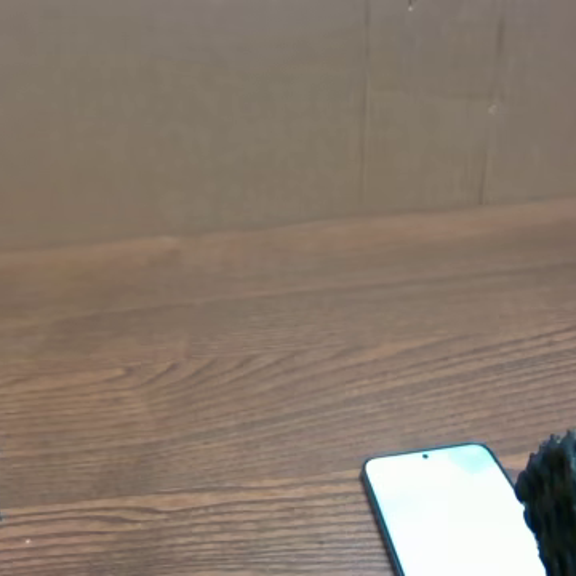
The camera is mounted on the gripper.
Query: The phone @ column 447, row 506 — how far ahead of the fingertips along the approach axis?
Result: 122 millimetres in the pointing direction.
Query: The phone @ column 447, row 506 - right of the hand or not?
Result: Yes.
